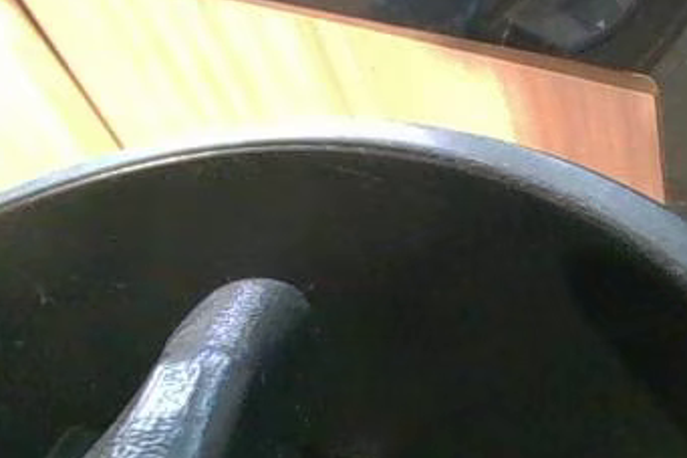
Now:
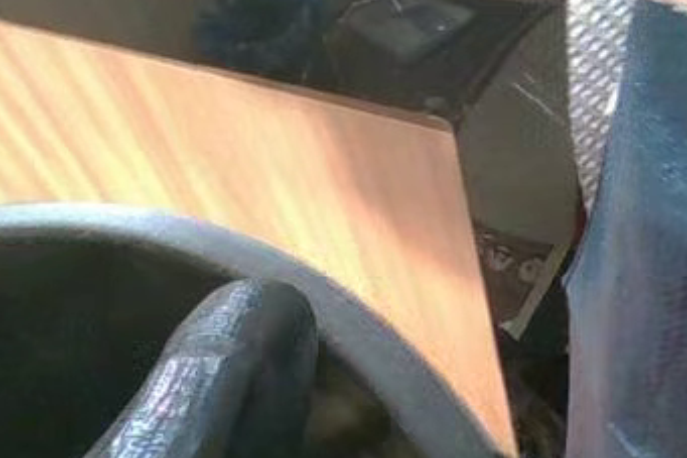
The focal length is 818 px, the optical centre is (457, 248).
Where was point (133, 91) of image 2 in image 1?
[325, 56]
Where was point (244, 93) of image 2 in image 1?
[437, 57]
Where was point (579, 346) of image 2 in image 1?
out of view
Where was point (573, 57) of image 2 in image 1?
out of view
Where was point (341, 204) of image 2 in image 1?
hidden
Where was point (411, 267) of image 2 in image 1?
hidden
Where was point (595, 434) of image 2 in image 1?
out of view
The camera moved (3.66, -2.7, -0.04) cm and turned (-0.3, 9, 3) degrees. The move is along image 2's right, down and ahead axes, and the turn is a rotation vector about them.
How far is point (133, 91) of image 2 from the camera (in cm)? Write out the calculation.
In image 1: (325, 56)
Lens distortion: small
Without the rotation = (325, 56) rotated by (0.3, -9, -3) degrees = (178, 55)
Disparity in x = 178 - 133 = 45 px
Pixels from centre = 178 - 457 = -279 px
Depth = (focal length * move right - pixels from centre * move ahead) / disparity = (818 * 3.66 - (-279) * (-0.04)) / 45 = (2993.88 - 11.16) / 45 = 2982.72 / 45 = 66.3 cm
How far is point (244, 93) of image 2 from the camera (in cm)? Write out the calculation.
In image 1: (437, 57)
Lens distortion: small
Without the rotation = (437, 57) rotated by (0.3, -9, -3) degrees = (296, 54)
Disparity in x = 296 - 244 = 52 px
Pixels from centre = 296 - 457 = -161 px
Depth = (focal length * move right - pixels from centre * move ahead) / disparity = (818 * 3.66 - (-161) * (-0.04)) / 52 = (2993.88 - 6.44) / 52 = 2987.44 / 52 = 57.5 cm
